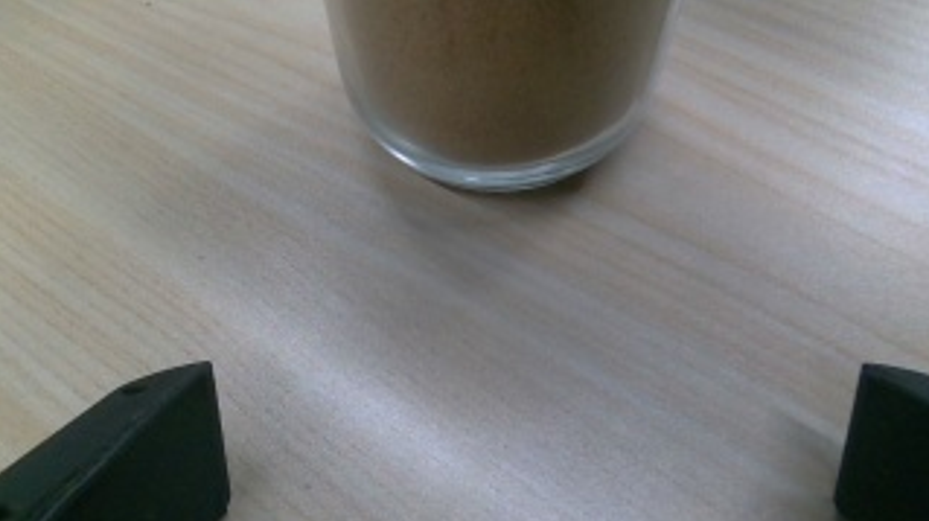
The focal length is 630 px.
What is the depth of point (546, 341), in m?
0.096
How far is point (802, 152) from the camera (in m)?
0.113
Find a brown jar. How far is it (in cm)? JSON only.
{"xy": [499, 85], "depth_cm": 8.4}
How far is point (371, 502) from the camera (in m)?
0.085
